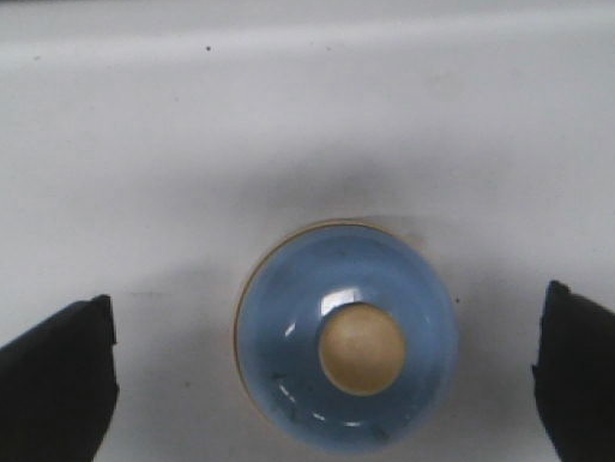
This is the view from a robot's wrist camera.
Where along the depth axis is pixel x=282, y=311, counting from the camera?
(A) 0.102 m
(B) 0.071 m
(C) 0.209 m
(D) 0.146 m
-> (D) 0.146 m
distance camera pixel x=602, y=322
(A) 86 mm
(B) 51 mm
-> (A) 86 mm
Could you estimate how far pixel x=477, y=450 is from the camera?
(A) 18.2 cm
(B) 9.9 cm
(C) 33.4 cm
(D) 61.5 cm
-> (A) 18.2 cm
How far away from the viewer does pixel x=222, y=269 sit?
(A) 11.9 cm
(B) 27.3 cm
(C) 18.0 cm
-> (C) 18.0 cm
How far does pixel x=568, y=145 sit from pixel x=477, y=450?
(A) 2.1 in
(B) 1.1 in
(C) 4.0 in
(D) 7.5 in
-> (C) 4.0 in
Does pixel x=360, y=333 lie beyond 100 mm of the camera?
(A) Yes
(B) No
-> (A) Yes
